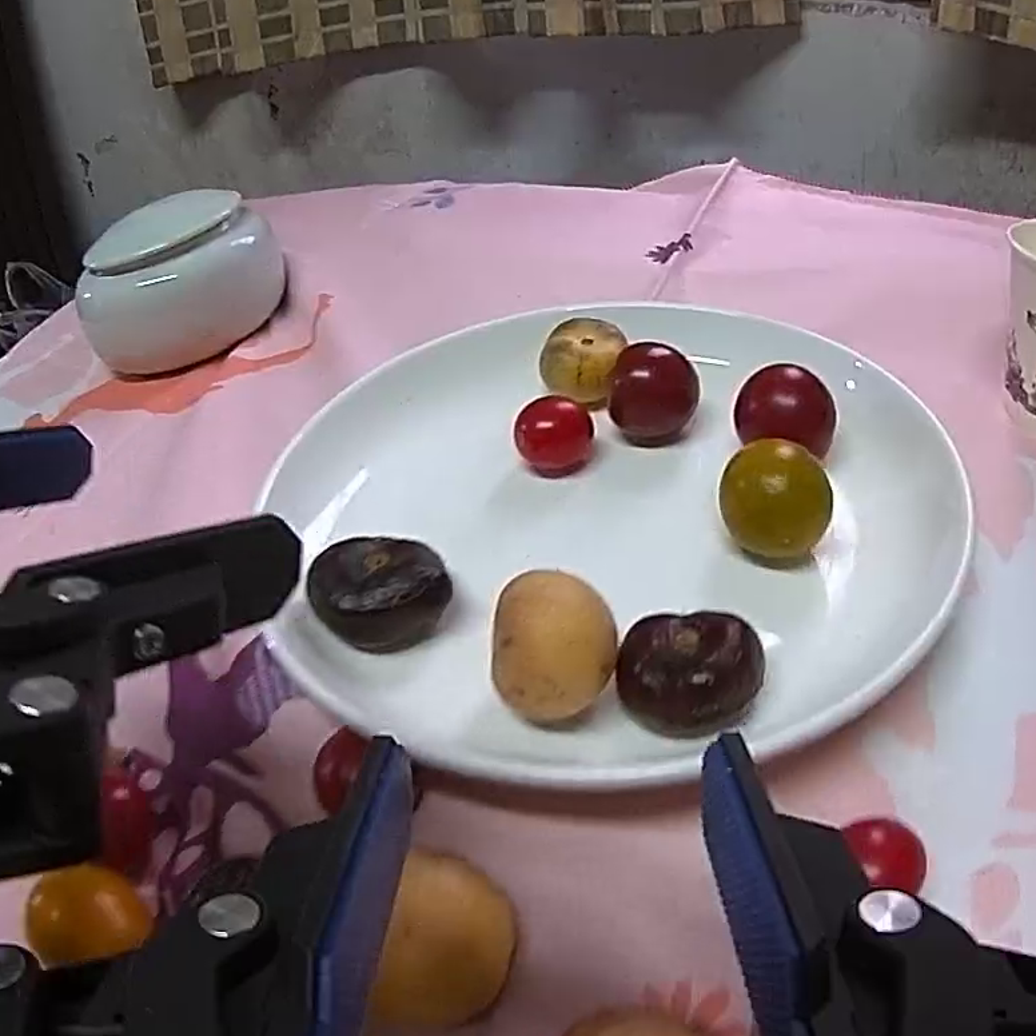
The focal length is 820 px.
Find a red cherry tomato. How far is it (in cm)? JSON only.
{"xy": [784, 398], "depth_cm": 29.3}
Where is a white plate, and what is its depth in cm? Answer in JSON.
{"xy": [413, 453], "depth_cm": 34.6}
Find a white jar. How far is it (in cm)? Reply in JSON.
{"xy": [183, 278], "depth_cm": 42.0}
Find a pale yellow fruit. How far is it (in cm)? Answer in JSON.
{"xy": [450, 928], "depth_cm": 17.4}
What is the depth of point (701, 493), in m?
0.312
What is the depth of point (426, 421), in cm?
35.5
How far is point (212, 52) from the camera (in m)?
0.959
